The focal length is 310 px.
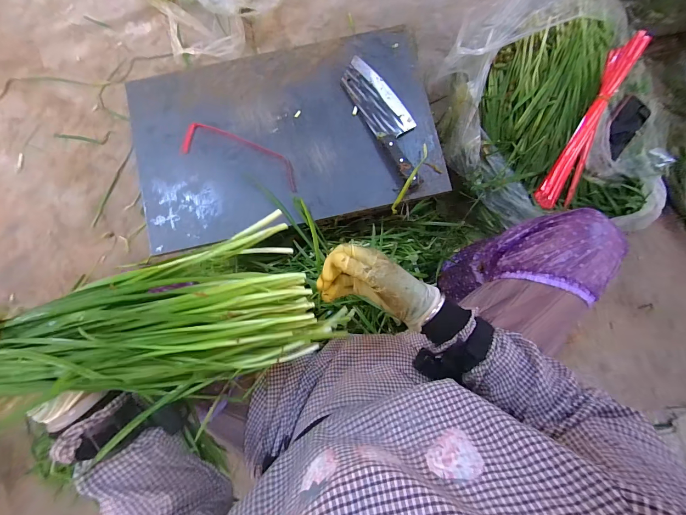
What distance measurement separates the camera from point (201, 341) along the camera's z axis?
0.295m

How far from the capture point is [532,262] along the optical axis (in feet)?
1.520

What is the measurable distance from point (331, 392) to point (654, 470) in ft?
1.052

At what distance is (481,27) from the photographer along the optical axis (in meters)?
0.709

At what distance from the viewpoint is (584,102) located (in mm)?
649

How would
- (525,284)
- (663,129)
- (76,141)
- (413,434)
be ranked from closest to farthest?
1. (413,434)
2. (525,284)
3. (663,129)
4. (76,141)

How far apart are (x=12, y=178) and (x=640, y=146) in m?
1.673

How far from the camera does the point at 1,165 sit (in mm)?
889

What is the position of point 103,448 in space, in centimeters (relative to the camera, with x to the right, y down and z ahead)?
(-22.8, 18.2, 29.0)

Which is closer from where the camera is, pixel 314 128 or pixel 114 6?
pixel 314 128

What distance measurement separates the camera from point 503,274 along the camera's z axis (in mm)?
499

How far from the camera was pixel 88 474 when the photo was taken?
0.293m

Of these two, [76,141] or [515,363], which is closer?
[515,363]

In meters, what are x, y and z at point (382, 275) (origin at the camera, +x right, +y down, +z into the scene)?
(0.048, 0.022, 0.380)

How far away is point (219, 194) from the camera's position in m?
0.598

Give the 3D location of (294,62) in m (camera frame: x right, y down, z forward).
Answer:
(-0.097, -0.388, 0.604)

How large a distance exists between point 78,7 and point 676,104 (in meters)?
1.964

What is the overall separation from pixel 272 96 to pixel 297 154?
4.97 inches

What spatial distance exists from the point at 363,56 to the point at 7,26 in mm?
1173

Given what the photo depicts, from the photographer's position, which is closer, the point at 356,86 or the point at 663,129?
the point at 356,86

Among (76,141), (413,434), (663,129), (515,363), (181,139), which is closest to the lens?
(413,434)

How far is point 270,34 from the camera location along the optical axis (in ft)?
3.185

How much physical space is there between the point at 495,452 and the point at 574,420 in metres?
0.135
